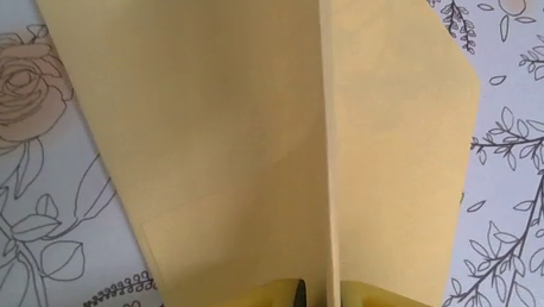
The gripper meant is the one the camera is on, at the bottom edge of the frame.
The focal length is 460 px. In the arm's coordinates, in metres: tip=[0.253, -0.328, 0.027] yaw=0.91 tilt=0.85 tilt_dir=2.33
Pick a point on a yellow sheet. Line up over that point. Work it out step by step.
Yellow sheet: at (280, 124)
Spot straight below the gripper: (314, 302)
Offset right in the image: about -0.008 m
Offset up in the image: about 0.041 m
Image right, in the arm's axes = (cos(yaw), sin(yaw)) = (cos(0.91), sin(0.91)) = (0.614, 0.790)
Image up, in the arm's axes = (-sin(yaw), cos(yaw)) = (-0.790, 0.614)
Move = offset right * image right + offset up * image up = -0.008 * (0.614, 0.790) + 0.041 * (-0.790, 0.614) = (-0.037, 0.019) m
New position = tip + move = (0.253, -0.328) + (-0.037, 0.019) = (0.216, -0.309) m
Length of the move = sqrt((-0.037)^2 + 0.019^2) = 0.042 m
Lined up before the move (within 0.02 m)? 0.042 >= 0.02, so no
